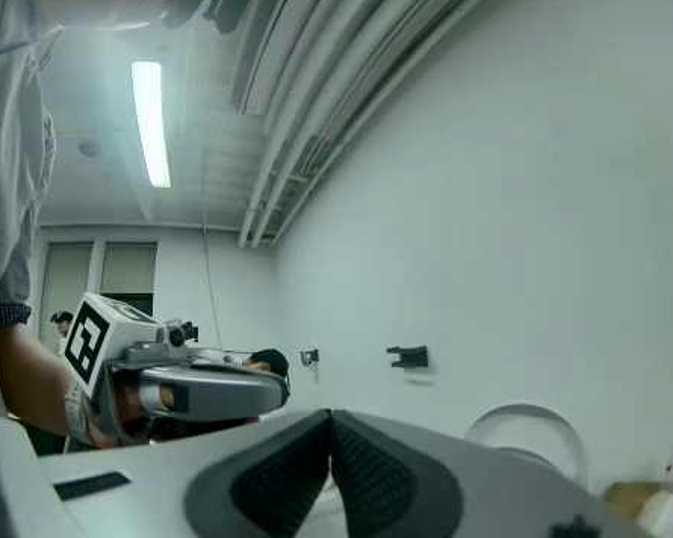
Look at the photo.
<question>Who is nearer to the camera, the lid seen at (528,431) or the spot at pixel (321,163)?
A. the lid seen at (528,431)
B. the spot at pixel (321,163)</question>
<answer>A</answer>
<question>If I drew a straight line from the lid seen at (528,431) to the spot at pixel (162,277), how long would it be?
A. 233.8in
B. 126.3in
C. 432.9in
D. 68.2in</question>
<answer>B</answer>
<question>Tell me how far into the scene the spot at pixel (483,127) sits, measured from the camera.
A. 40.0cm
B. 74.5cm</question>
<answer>B</answer>
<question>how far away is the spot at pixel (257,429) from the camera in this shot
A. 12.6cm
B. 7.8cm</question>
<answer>B</answer>
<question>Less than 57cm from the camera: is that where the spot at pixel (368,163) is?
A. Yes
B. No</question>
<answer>B</answer>
